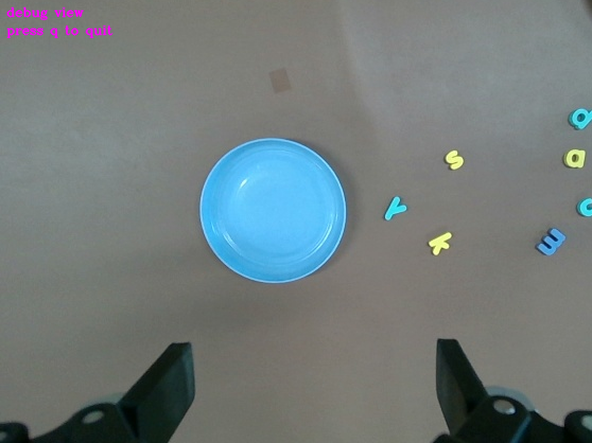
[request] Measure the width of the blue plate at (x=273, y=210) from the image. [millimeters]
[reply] About 198mm.
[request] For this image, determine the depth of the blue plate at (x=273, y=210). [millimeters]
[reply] About 574mm.
